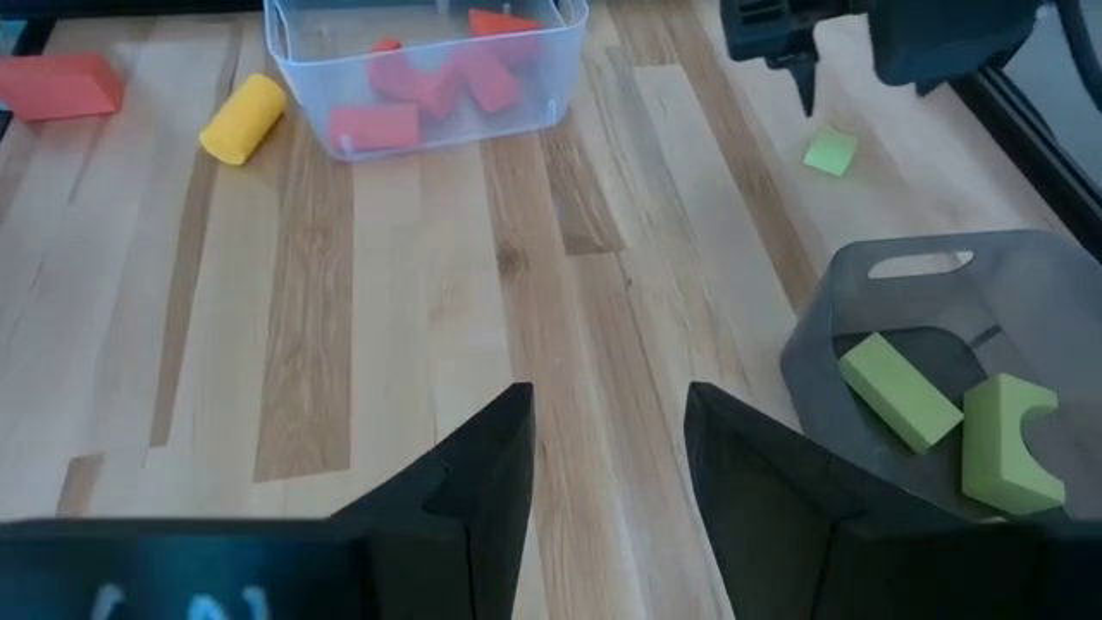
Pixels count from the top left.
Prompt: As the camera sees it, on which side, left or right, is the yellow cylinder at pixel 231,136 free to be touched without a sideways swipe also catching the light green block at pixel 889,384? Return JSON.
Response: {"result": "left"}

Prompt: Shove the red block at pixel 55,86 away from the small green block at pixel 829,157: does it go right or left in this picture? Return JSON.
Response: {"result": "left"}

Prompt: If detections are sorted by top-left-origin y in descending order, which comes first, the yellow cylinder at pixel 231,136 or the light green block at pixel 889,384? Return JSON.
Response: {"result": "the light green block"}

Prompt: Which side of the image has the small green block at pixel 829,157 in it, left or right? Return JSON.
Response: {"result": "right"}

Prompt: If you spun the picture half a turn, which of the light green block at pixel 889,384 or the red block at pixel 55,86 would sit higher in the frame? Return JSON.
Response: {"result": "the light green block"}

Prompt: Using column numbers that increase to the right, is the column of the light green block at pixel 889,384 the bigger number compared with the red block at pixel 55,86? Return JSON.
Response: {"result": "yes"}

